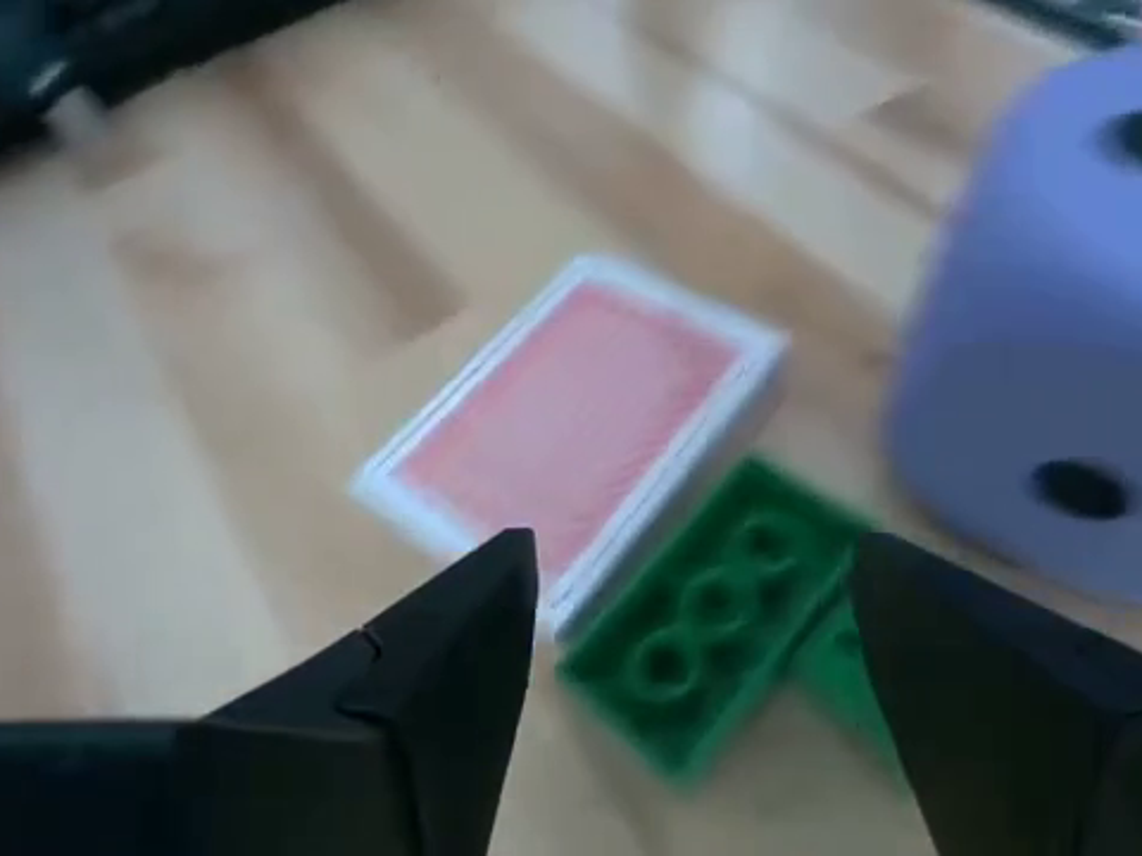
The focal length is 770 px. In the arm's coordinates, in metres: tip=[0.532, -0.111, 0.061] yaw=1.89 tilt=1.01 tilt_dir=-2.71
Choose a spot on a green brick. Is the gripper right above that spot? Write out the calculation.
Green brick: at (717, 624)
Where the gripper would land: (733, 685)
Error right in the picture ≈ -0.003 m
Error up in the picture ≈ 0.011 m
Picture right, in the arm's axes = (cos(yaw), sin(yaw)) = (cos(1.89), sin(1.89)) = (-0.314, 0.949)
Picture up, in the arm's axes = (-sin(yaw), cos(yaw)) = (-0.949, -0.314)
Move = error right × picture right + error up × picture up = -0.003 × (-0.314, 0.949) + 0.011 × (-0.949, -0.314) = (-0.009, -0.006) m
Target = tip + move = (0.532, -0.111) + (-0.009, -0.006) = (0.523, -0.117) m
Distance to move = √((-0.009)² + (-0.006)²) = 0.011 m
Lined up (within 0.02 m)? 0.011 < 0.02, so yes
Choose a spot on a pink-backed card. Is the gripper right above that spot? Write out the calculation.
Pink-backed card: at (581, 429)
Where the gripper would land: (733, 685)
Error right in the picture ≈ -0.031 m
Error up in the picture ≈ 0.061 m
Picture right, in the arm's axes = (cos(yaw), sin(yaw)) = (cos(1.89), sin(1.89)) = (-0.314, 0.949)
Picture up, in the arm's axes = (-sin(yaw), cos(yaw)) = (-0.949, -0.314)
Move = error right × picture right + error up × picture up = -0.031 × (-0.314, 0.949) + 0.061 × (-0.949, -0.314) = (-0.048, -0.049) m
Target = tip + move = (0.532, -0.111) + (-0.048, -0.049) = (0.484, -0.160) m
Distance to move = √((-0.048)² + (-0.049)²) = 0.069 m
Lined up (within 0.02 m)? 0.069 ≥ 0.02, so no
